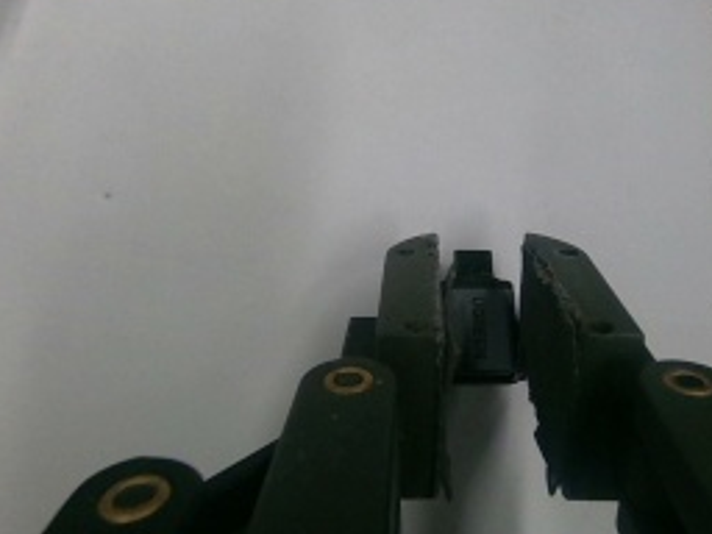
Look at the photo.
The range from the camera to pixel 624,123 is 13 centimetres.
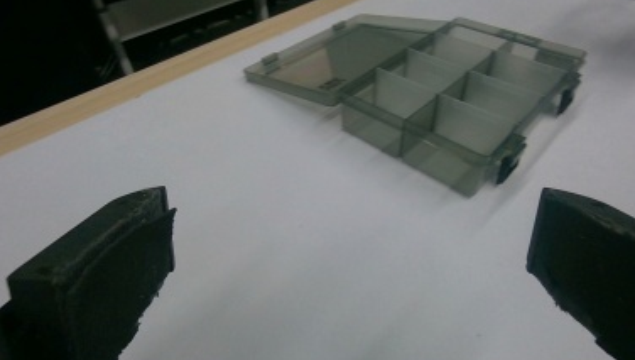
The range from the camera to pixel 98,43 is 151 centimetres.
